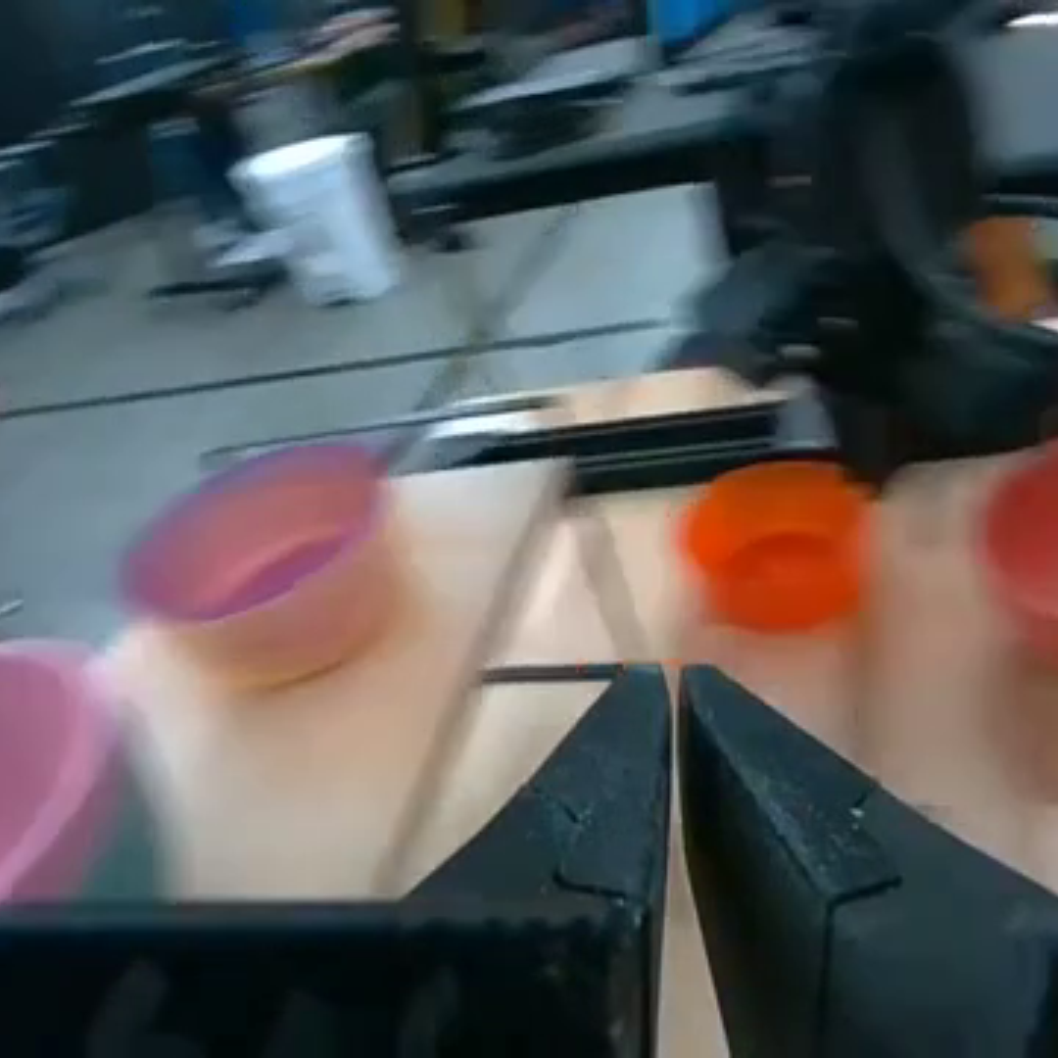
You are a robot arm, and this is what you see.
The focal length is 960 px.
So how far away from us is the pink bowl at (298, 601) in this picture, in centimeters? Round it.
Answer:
About 35 centimeters
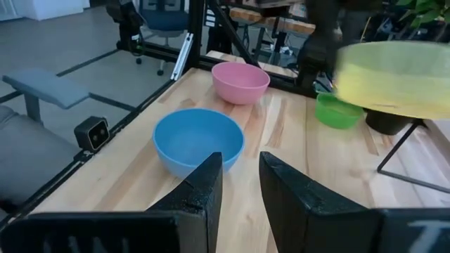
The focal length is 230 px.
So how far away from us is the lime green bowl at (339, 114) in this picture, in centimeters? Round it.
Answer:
About 56 centimeters
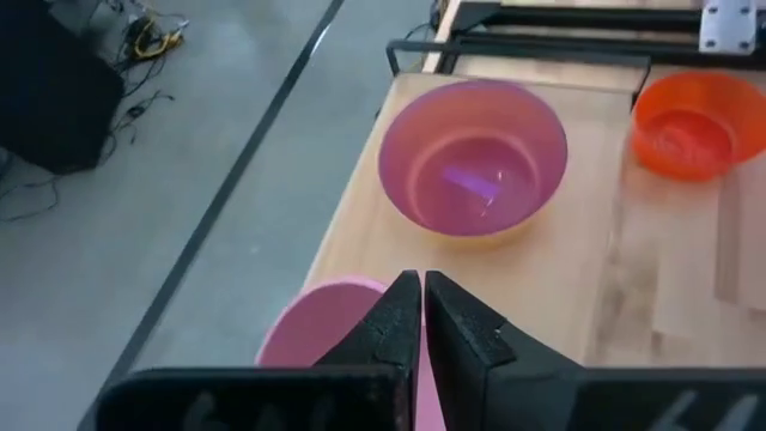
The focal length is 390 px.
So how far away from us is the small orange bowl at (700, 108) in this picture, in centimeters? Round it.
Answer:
About 43 centimeters
